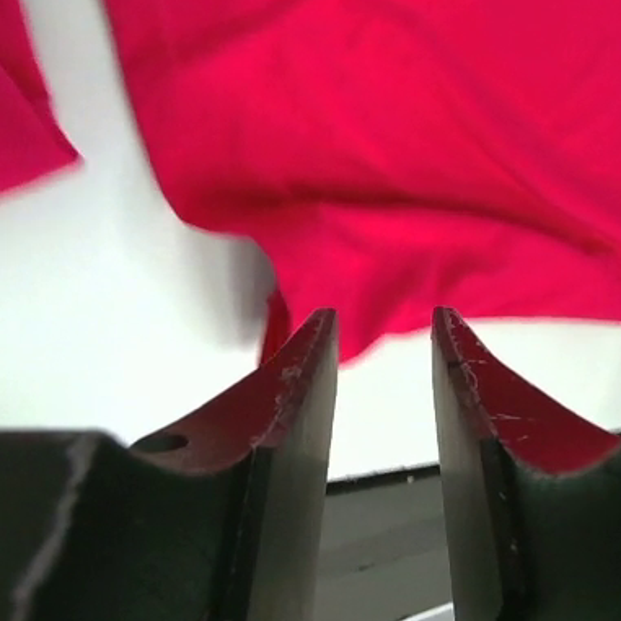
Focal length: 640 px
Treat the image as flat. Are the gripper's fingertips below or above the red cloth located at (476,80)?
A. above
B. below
B. below
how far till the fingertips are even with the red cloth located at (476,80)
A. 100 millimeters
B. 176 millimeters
B. 176 millimeters
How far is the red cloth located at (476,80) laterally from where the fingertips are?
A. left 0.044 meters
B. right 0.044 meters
B. right 0.044 meters
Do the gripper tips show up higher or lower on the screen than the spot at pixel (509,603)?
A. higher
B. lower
A. higher
